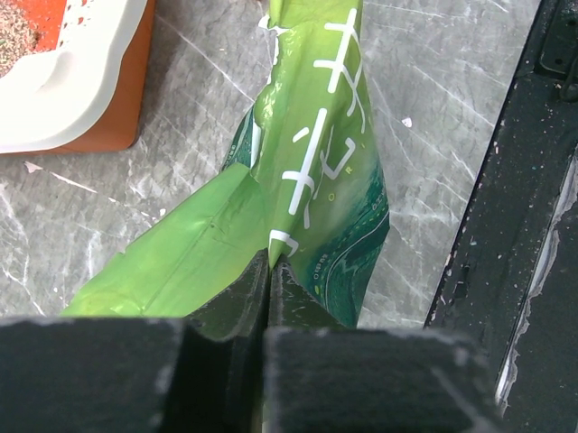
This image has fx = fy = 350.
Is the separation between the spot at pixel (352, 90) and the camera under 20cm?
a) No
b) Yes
b)
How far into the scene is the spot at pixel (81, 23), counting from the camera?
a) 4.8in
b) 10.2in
b)
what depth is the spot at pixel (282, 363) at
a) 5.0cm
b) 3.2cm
b)
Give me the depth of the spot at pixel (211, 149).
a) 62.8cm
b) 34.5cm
b)
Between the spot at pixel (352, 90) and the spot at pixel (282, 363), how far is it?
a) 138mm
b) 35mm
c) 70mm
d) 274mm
a)
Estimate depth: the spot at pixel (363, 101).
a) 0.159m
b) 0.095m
a)
